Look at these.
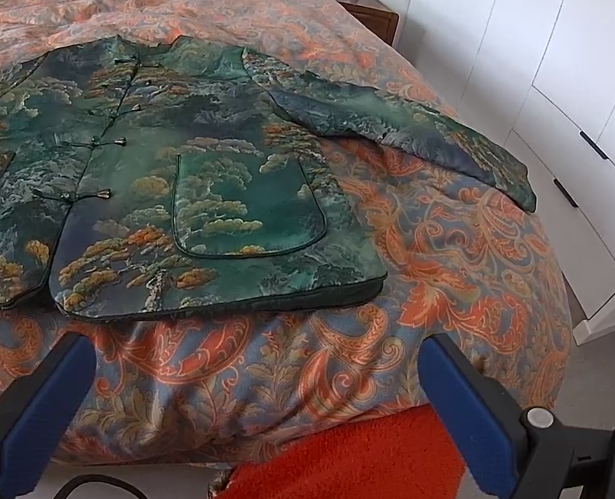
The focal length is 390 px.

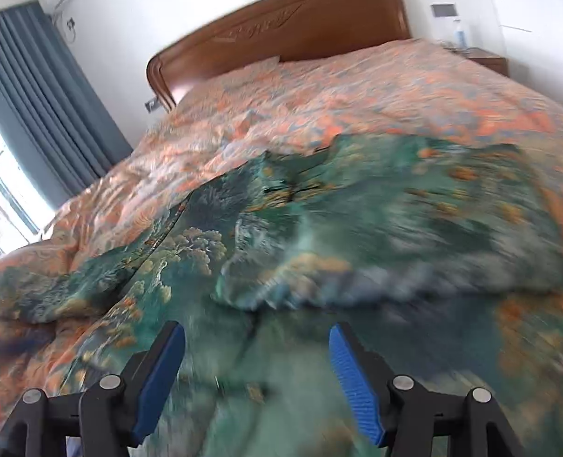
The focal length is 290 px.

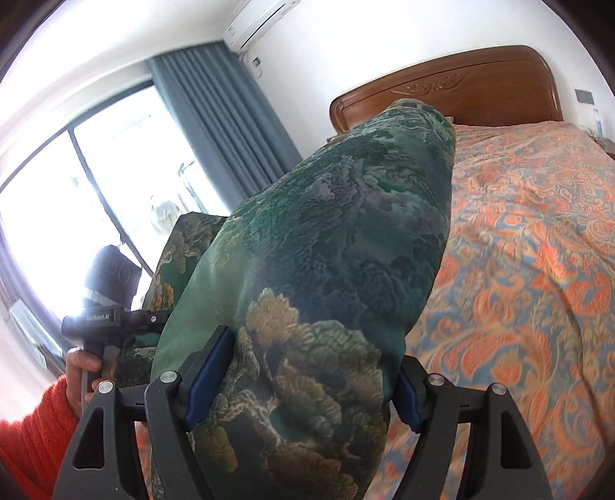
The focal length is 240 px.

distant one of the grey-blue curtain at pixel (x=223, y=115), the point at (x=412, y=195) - the grey-blue curtain at pixel (x=223, y=115)
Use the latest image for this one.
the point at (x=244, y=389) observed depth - 8.4cm
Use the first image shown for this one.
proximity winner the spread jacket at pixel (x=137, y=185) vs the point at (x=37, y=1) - the spread jacket at pixel (x=137, y=185)
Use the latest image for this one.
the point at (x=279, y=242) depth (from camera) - 9.8cm
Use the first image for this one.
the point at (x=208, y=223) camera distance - 36.2cm
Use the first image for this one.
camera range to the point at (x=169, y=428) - 30.0cm
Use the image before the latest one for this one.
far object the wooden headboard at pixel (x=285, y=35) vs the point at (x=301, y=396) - the wooden headboard at pixel (x=285, y=35)
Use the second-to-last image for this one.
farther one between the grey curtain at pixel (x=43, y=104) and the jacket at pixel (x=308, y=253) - the grey curtain
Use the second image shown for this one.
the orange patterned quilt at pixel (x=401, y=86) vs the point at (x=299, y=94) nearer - the orange patterned quilt at pixel (x=401, y=86)
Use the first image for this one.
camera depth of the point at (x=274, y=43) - 77.0cm
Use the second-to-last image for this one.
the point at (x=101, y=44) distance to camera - 166.5cm
